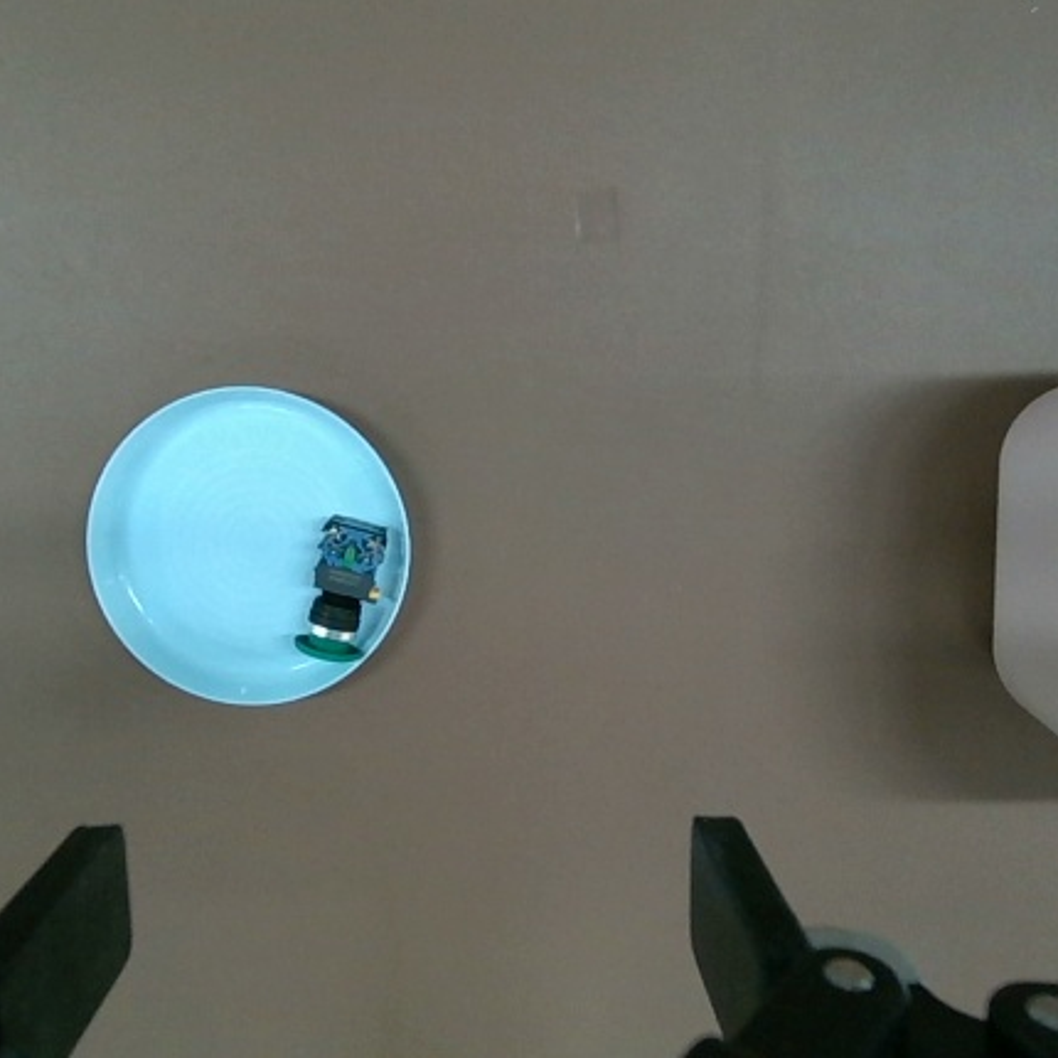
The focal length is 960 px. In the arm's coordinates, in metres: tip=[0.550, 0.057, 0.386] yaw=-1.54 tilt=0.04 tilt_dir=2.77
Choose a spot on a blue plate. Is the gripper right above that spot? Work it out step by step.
Blue plate: at (212, 503)
Where the gripper would land: (470, 496)
Gap right in the image ≈ -0.151 m
Gap up in the image ≈ 0.000 m
Image right, in the arm's axes = (cos(yaw), sin(yaw)) = (cos(-1.54), sin(-1.54)) = (0.031, -1.000)
Image up, in the arm's axes = (-sin(yaw), cos(yaw)) = (1.000, 0.031)
Move = gap right * image right + gap up * image up = -0.151 * (0.031, -1.000) + 0.000 * (1.000, 0.031) = (-0.005, 0.151) m
New position = tip + move = (0.550, 0.057) + (-0.005, 0.151) = (0.545, 0.208) m
Distance to move = sqrt((-0.005)^2 + 0.151^2) = 0.151 m
Lined up (within 0.02 m)? 0.151 >= 0.02, so no
